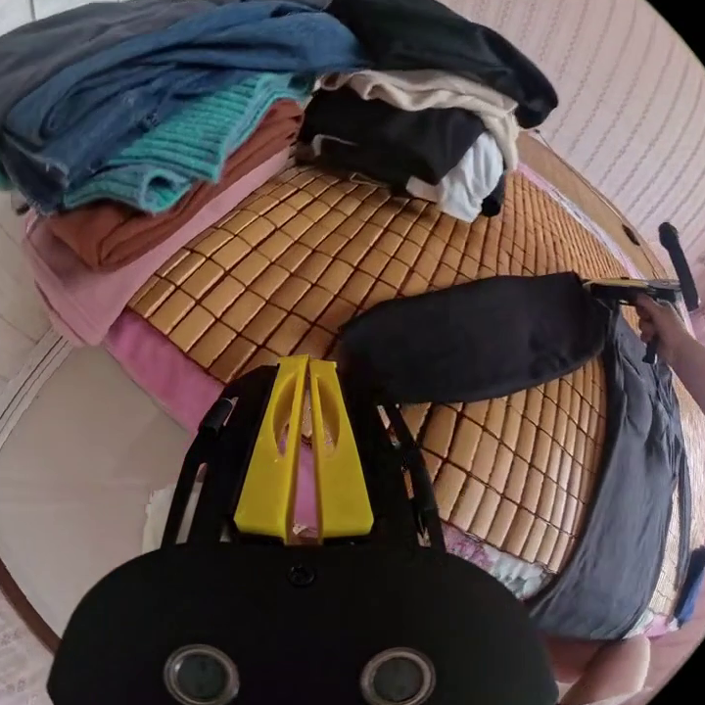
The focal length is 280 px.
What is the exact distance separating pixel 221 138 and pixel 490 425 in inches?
11.99

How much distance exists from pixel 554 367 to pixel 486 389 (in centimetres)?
12.6

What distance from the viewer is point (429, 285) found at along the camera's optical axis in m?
0.283

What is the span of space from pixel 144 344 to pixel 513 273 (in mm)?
446

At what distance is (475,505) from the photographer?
0.190m

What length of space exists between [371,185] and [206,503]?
0.410 m

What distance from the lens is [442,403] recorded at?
0.219 metres

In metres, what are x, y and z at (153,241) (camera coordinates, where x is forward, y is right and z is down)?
(0.163, -0.148, -0.086)

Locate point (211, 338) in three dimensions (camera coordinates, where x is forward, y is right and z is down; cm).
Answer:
(20.4, -11.3, -1.2)

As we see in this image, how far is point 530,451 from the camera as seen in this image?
0.227m

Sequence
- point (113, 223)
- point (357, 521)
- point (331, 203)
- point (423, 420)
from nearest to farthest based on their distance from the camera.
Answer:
point (357, 521) < point (113, 223) < point (423, 420) < point (331, 203)

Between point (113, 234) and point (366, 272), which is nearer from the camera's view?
point (113, 234)

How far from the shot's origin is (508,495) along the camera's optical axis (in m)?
0.202

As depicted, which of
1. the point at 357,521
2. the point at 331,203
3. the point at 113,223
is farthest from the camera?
the point at 331,203

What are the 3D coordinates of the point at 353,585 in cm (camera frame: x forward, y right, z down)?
(4.3, 0.2, 4.6)

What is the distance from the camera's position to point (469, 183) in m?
0.273

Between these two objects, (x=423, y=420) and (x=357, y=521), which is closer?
(x=357, y=521)

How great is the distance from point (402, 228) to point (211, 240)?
21.6 centimetres

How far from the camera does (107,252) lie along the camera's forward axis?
0.126m

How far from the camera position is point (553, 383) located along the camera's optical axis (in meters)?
0.275

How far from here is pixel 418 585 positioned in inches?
1.73

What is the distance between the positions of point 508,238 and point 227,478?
0.482m
